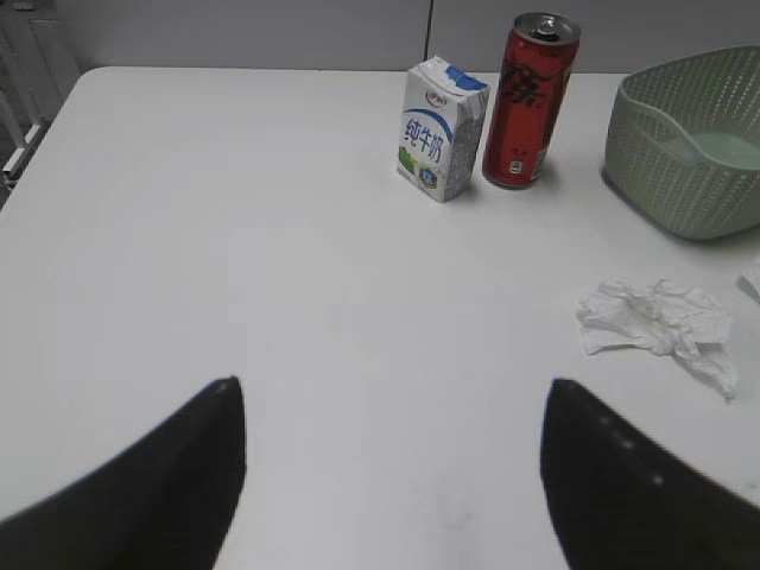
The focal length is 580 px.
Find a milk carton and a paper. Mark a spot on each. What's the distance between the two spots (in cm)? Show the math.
Milk carton: pixel (444, 100), depth ≈ 44.8 cm
Paper: pixel (663, 320), depth ≈ 42.4 cm
Difference in the image plane ≈ 22.7 cm
Depth difference = 44.8 − 42.4 = 2.4 cm
Straight-line distance = √(difference in the image plane² + depth difference²) = √(22.7² + 2.4²) = 22.8 cm
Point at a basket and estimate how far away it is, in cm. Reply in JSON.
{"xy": [682, 154], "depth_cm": 44.9}
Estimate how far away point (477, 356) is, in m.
0.403
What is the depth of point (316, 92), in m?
0.642
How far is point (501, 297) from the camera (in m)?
0.442
